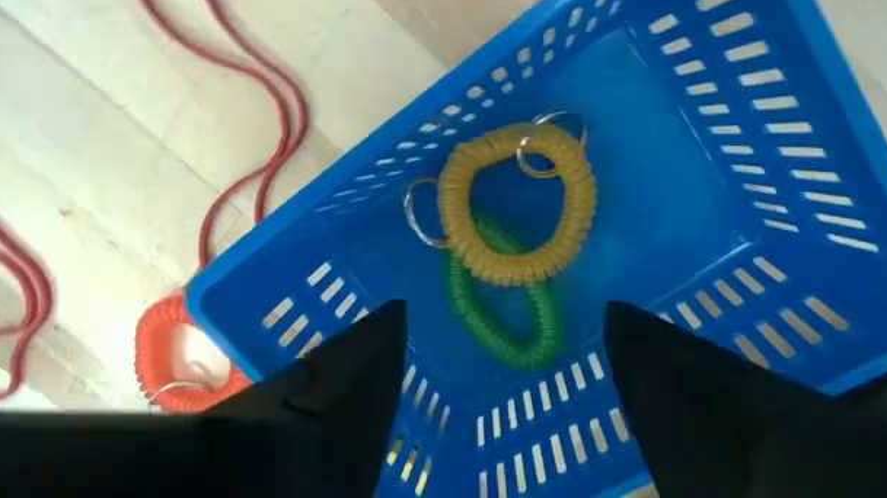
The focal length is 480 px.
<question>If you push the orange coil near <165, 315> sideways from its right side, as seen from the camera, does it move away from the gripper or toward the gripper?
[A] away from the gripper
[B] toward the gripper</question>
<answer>[A]</answer>
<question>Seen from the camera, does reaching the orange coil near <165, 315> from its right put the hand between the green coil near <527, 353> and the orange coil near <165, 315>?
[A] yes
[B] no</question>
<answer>[A]</answer>
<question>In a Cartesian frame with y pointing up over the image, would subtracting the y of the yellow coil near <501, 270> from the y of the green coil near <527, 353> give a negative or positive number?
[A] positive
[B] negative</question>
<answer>[B]</answer>
